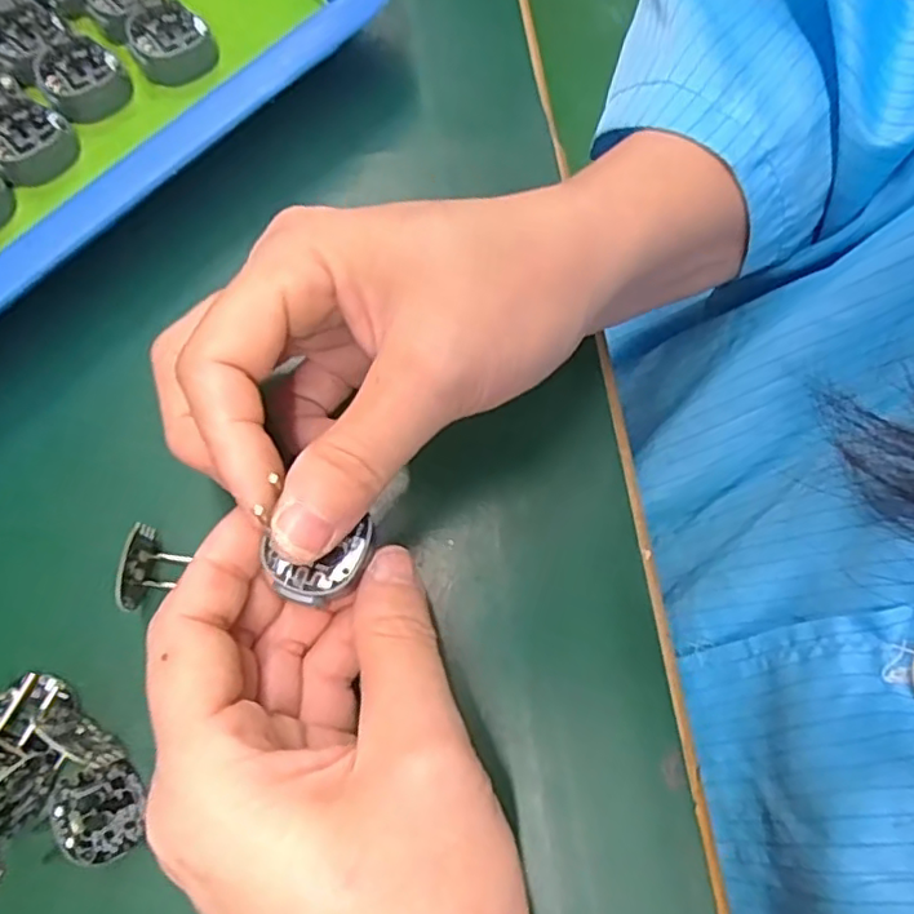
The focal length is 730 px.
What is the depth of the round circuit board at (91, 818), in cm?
18.8
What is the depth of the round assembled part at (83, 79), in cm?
25.7
